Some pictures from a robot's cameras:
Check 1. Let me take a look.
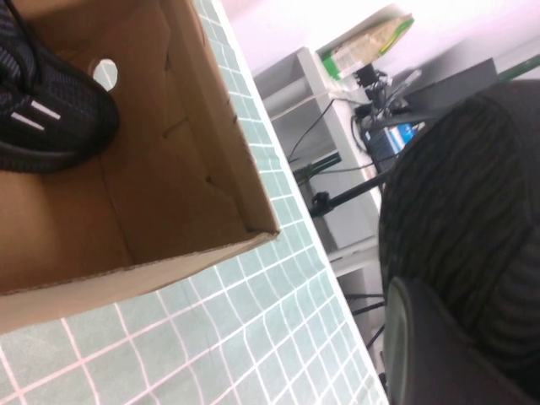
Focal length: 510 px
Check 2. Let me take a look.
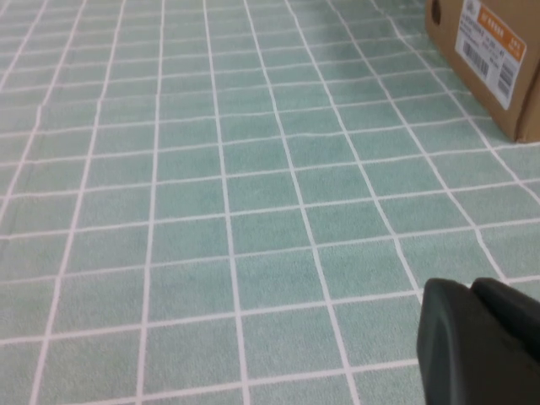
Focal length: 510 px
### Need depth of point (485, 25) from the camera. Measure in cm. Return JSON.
{"result_cm": 38.1}

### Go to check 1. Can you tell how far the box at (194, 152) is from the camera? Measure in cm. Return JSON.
{"result_cm": 36.1}

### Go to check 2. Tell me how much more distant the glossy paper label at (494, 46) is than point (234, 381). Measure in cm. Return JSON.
{"result_cm": 13.8}

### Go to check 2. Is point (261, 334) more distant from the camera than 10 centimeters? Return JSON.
{"result": true}

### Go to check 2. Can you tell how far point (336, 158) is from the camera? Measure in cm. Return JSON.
{"result_cm": 36.1}

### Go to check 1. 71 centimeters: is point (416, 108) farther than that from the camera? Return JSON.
{"result": true}

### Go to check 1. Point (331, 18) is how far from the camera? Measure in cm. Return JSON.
{"result_cm": 111.2}

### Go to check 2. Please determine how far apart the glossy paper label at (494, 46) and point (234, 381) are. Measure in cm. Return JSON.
{"result_cm": 30.0}

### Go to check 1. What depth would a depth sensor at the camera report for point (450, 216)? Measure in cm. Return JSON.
{"result_cm": 12.0}

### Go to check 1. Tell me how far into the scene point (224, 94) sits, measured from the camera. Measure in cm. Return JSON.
{"result_cm": 36.5}

